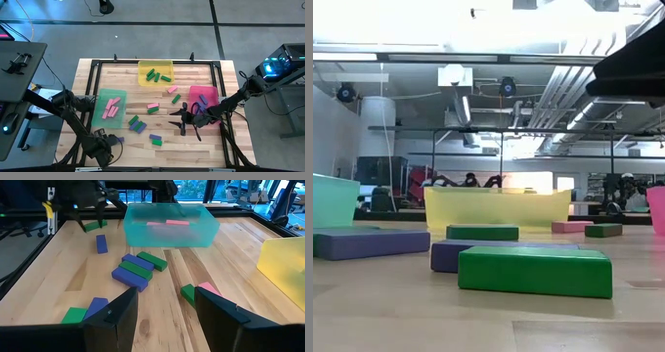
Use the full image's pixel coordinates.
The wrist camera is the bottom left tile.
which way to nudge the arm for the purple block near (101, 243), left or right left
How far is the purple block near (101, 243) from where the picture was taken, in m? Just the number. 0.415
